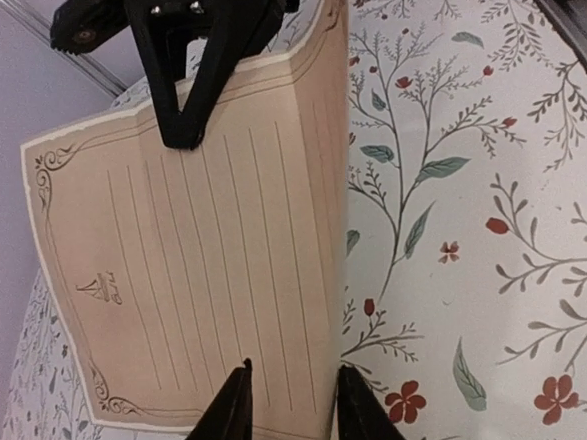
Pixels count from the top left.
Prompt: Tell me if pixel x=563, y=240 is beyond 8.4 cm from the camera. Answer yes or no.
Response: yes

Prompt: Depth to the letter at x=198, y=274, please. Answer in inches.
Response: about 6.1 in

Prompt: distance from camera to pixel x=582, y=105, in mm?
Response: about 128 mm

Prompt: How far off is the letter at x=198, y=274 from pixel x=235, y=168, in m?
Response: about 0.053 m

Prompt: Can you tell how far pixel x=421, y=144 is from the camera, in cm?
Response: about 17.6 cm

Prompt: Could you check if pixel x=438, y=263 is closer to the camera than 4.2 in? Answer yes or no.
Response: no

